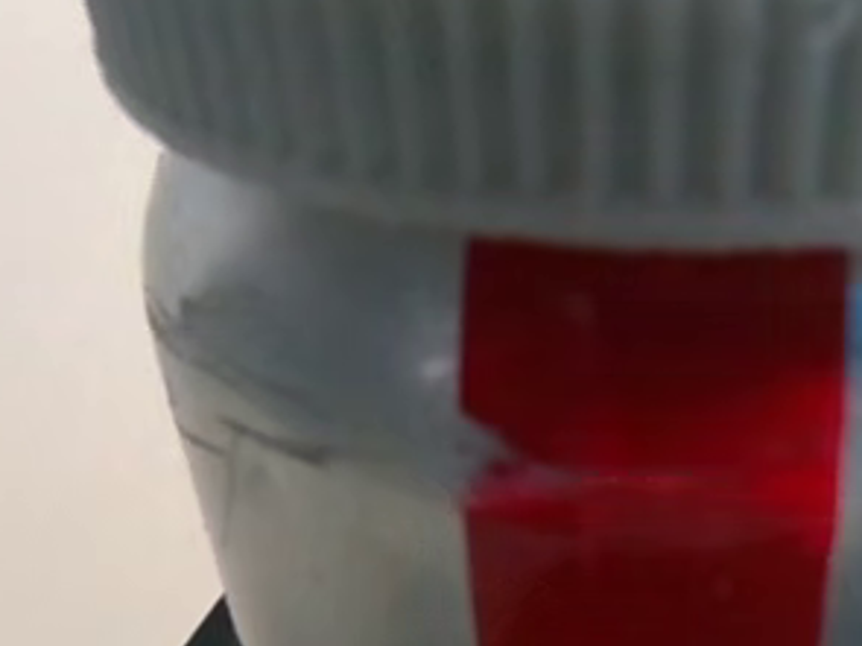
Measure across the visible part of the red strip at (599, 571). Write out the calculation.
Physical span ≈ 1.7 cm
Opposite edges: (471, 568), (824, 578)
Span in the image = √((824 - 471)² + (578 - 568)²) = 353 px
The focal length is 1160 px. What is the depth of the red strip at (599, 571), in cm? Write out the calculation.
Distance = focal length × physical span / span in the image = 1160 × 1.7 / 353 = 5.6 cm
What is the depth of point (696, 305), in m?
0.051
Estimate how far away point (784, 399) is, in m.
0.051
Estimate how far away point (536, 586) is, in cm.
5.5
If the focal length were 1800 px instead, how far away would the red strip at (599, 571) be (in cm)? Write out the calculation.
Distance = focal length × physical span / span in the image = 1800 × 1.7 / 353 = 8.7 cm
